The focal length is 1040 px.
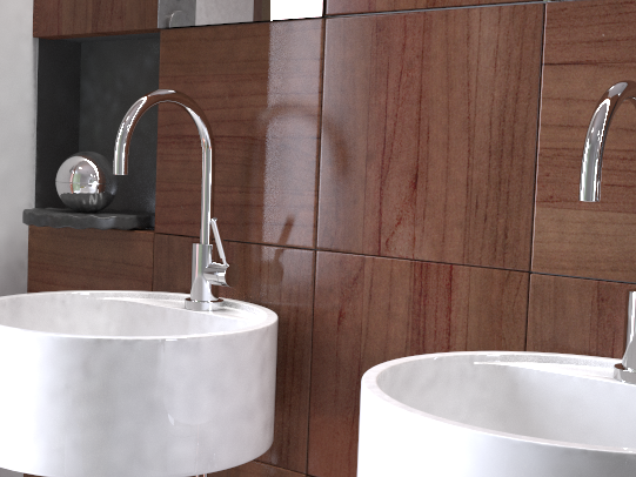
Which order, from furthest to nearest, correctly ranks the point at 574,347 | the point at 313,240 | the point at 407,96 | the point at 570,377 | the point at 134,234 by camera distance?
the point at 134,234
the point at 313,240
the point at 407,96
the point at 574,347
the point at 570,377

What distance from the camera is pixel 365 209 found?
139cm

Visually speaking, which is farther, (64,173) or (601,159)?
(64,173)

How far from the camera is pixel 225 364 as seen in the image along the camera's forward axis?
4.06 ft

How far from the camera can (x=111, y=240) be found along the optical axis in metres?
1.69

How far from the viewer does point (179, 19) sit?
5.16 feet

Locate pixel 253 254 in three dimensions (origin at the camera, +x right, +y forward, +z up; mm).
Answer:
(-94, 1509, -23)

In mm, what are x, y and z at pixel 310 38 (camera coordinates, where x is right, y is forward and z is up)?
(-10, 1434, 276)

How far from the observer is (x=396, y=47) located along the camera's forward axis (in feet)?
4.44

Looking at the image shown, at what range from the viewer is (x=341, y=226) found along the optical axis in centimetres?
142

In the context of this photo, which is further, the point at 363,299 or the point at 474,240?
the point at 363,299

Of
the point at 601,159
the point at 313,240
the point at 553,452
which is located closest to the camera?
the point at 553,452

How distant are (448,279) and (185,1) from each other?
23.6 inches

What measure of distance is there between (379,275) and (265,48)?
0.37 metres

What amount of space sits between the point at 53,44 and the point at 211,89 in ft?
1.44

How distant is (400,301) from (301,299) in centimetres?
16

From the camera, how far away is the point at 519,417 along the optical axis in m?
1.18

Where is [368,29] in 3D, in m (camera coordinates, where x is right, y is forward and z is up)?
(0.07, 1.38, 0.27)

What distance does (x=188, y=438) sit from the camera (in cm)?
121

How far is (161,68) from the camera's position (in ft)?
5.27

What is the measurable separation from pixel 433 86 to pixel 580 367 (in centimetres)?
39

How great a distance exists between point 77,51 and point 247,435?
90cm
